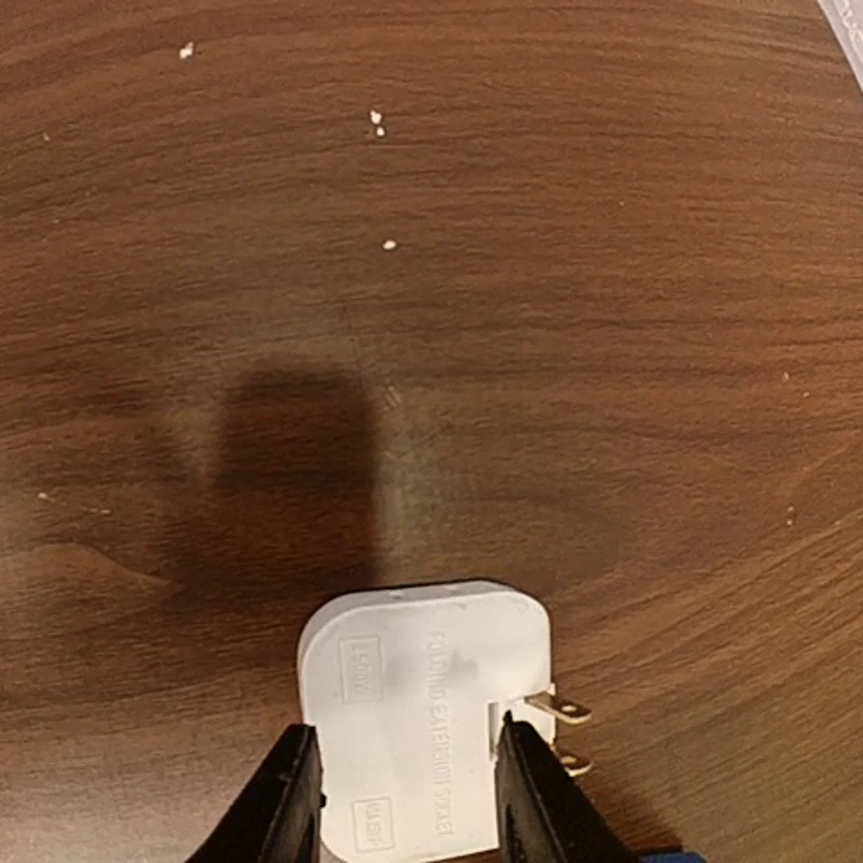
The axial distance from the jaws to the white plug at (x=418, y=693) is 1.0 in.
